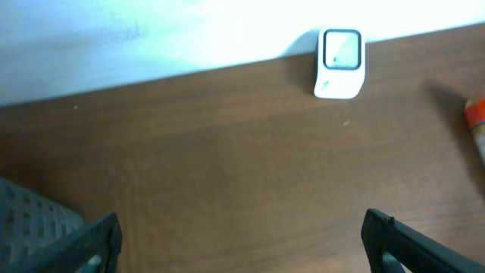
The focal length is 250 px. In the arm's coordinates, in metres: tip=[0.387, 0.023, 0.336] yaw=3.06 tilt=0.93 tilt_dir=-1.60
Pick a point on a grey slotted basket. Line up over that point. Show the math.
Grey slotted basket: pixel (38, 221)
Going straight down, the gripper lands at: (255, 253)
Error right in the picture: about -0.258 m
Error up in the picture: about 0.027 m
Picture right, in the arm's axes = (cos(yaw), sin(yaw)) = (cos(3.06), sin(3.06)) = (-0.997, 0.082)
Picture up, in the arm's axes = (-sin(yaw), cos(yaw)) = (-0.082, -0.997)
Move = error right * picture right + error up * picture up = -0.258 * (-0.997, 0.082) + 0.027 * (-0.082, -0.997) = (0.255, -0.048) m
Goal = tip + move = (0.387, 0.023) + (0.255, -0.048) = (0.642, -0.025) m
Length of the move = sqrt(0.255^2 + (-0.048)^2) = 0.259 m
Lined up before moving (within 0.02 m)? 0.259 >= 0.02, so no
